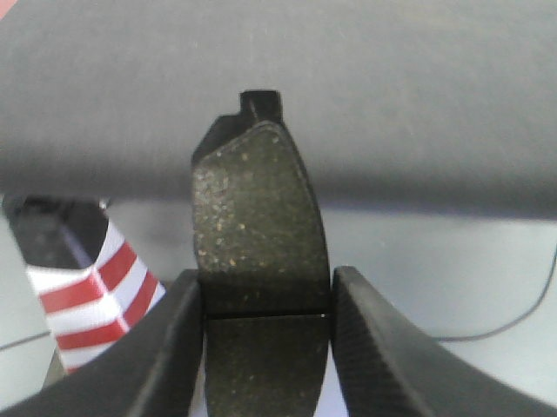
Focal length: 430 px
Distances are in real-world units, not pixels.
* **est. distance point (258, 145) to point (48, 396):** 7.2 centimeters.
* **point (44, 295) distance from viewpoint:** 80.9 centimeters.
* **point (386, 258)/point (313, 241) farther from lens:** Point (386, 258).
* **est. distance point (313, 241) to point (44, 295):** 83.8 centimeters.
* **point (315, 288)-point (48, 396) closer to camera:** Point (48, 396).
